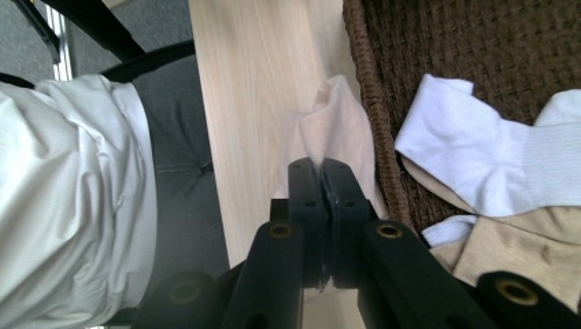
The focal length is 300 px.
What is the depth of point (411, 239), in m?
0.068
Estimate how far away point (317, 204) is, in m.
0.081
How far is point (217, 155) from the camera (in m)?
0.334
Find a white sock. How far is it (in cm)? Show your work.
Pixel: (504, 162)
Edge pixels: (475, 209), (506, 121)
Size in the image = √((506 - 475)² + (209 - 121)²) = 93 px
Physical size ≈ 8.3 cm
Depth = focal length × physical size / size in the image = 300 × 8.3 / 93 = 26.8 cm
